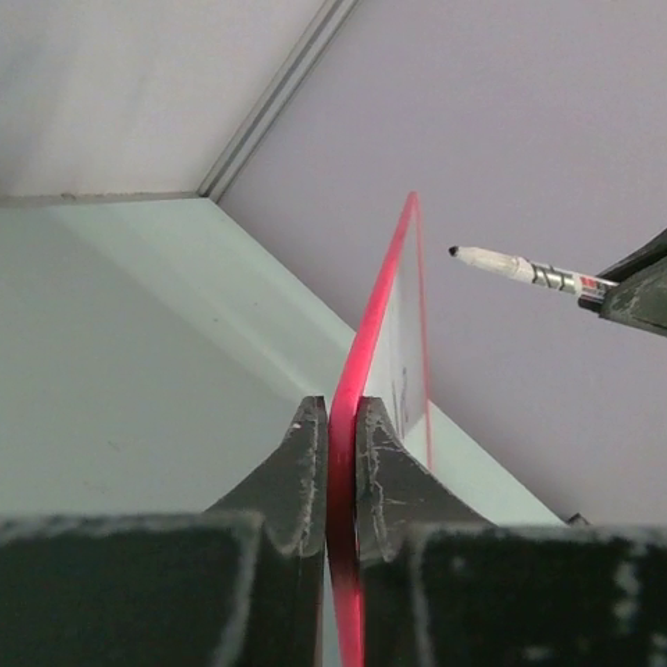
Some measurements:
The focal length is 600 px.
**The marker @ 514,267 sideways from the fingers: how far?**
Right 7.2 cm.

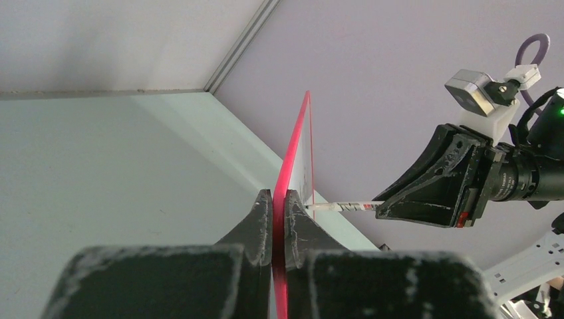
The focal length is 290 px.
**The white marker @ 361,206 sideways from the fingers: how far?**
Right 8.9 cm.

